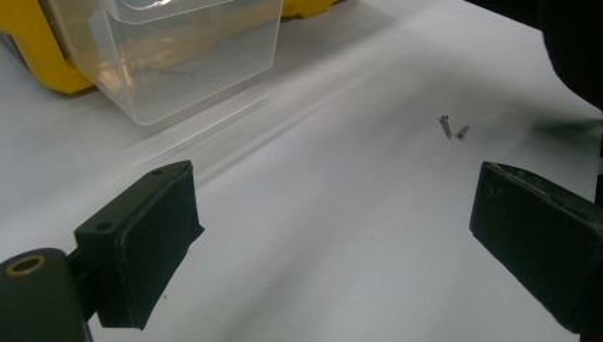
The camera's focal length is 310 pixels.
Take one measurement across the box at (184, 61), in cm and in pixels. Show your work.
Real size: about 13.0 cm
Edge pixels: (74, 61), (272, 61)
Apparent size = 272 - 74 = 198 px
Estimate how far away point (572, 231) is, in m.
0.07
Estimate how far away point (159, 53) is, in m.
0.16
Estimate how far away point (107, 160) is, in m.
0.19
